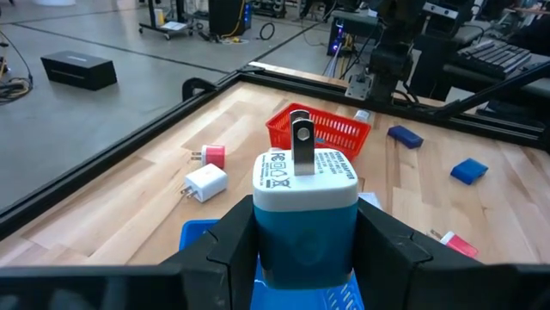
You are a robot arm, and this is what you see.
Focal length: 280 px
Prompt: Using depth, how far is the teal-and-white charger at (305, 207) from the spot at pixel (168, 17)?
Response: Approx. 4.9 metres

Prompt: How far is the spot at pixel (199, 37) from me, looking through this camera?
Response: Approx. 4.1 metres

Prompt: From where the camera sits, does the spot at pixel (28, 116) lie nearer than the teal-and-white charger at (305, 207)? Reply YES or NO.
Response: NO

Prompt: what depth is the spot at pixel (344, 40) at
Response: Approx. 1.2 metres

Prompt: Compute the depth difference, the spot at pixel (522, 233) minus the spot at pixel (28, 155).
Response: Approx. -1.3 metres

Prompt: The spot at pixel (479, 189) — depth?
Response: Approx. 0.5 metres

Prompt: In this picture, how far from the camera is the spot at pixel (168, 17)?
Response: Approx. 4.2 metres

